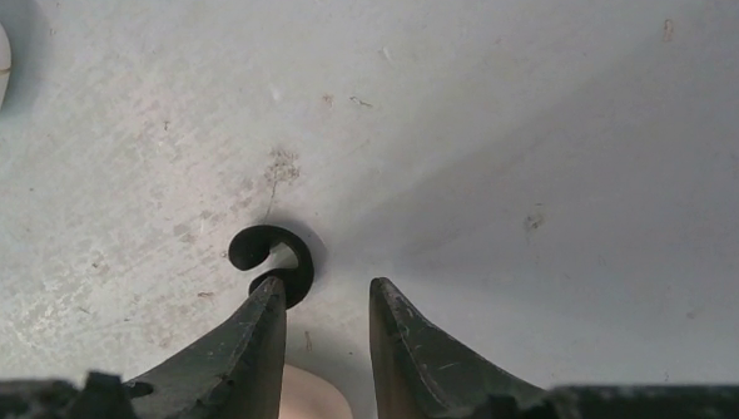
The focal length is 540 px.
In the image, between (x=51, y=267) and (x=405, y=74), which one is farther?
(x=51, y=267)

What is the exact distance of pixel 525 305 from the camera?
15.3 cm

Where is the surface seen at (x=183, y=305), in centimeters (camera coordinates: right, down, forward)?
(-6.3, 3.2, 17.6)

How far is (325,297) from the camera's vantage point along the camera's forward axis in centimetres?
16.5

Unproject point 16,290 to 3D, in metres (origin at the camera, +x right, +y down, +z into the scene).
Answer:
(-0.132, 0.030, 0.190)

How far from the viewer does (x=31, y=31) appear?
0.523 feet

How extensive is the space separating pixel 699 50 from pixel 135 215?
16.1cm

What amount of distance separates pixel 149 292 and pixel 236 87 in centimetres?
7.8

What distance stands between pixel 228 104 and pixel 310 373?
8.5 centimetres

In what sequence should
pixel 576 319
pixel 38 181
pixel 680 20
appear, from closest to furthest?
pixel 680 20 → pixel 576 319 → pixel 38 181

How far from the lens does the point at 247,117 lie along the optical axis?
15.4 cm

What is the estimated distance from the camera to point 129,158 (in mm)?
165

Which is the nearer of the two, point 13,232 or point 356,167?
point 356,167

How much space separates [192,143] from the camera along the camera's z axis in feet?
0.523

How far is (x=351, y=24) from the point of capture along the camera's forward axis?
14.1 centimetres

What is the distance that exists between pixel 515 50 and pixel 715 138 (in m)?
0.051

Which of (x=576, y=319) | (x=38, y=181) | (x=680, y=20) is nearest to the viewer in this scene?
(x=680, y=20)

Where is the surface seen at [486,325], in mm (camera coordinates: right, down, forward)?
(33, 33, 157)

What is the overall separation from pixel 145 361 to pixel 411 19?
0.145 meters

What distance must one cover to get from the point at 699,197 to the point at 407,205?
0.071 m

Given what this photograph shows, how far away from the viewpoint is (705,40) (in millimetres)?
128

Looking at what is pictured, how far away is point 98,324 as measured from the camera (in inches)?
7.33

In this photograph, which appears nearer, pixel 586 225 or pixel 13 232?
pixel 586 225
